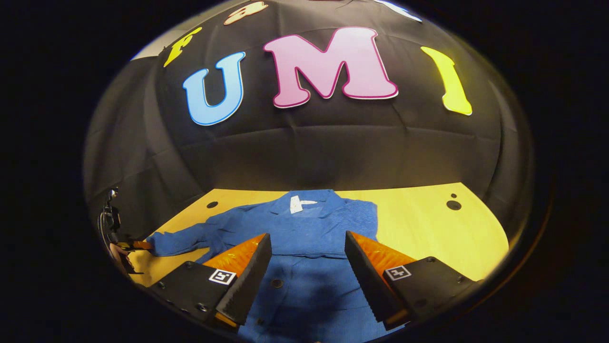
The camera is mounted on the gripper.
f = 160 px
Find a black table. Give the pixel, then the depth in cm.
There isn't a black table in this view.
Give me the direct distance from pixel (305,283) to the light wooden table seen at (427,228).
I'd say 28.5 cm.
